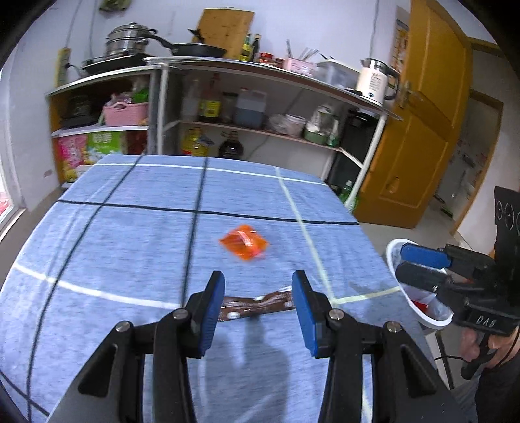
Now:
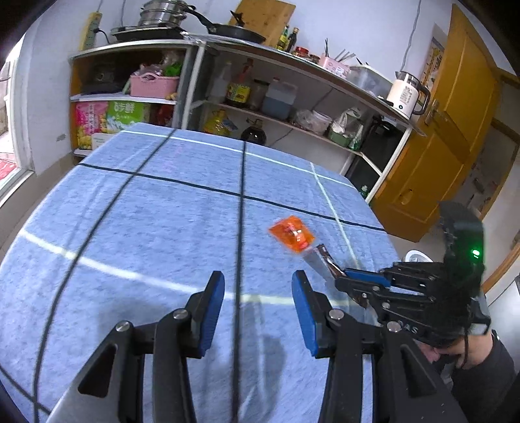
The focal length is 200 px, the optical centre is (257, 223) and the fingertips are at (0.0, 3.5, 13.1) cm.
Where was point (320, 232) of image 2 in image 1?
[277, 236]
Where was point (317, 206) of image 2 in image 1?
[277, 210]
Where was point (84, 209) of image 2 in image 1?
[61, 240]
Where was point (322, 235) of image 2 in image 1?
[278, 239]
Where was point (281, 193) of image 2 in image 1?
[238, 202]
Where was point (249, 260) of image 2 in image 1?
[196, 272]
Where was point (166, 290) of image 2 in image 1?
[121, 303]
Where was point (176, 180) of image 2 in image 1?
[136, 206]
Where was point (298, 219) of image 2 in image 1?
[250, 226]
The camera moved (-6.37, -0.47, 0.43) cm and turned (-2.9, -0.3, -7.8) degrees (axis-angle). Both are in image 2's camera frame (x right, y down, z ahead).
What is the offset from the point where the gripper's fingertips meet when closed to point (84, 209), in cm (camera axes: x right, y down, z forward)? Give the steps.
In image 1: (61, 240)
Lens distortion: too large to triangulate
Estimated depth ≈ 17.1 cm
Right of the camera ≈ -20.4 cm
Down from the camera ≈ -1.7 cm
From the fingertips = (right, down, depth) − fingertips = (-20.4, -1.7, 17.1) − (0.0, 3.5, 13.1) = (-20.4, -5.2, 4.0) cm
Between the fingers? no
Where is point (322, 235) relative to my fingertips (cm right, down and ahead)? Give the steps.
In image 1: (278, 239)
Lens distortion: small
Without the rotation = (278, 239) rotated by (2.9, 0.3, 7.8) degrees = (277, 232)
Parallax in x = 277 − 322 = -45 px
Pixels from centre = 277 − 257 = 20 px
Depth = (focal length × move right − pixels from centre × move ahead) / parallax = (200 × (-6.37) − 20 × 0.43) / (-45) = (-1274 − 8.6) / (-45) = -1282.6 / (-45) = 28.5 cm
Right of the camera ≈ 9.6 cm
Down from the camera ≈ 1.8 cm
From the fingertips = (right, down, depth) − fingertips = (9.6, 1.8, 28.5) − (0.0, 3.5, 13.1) = (9.6, -1.7, 15.4) cm
Between the fingers? no
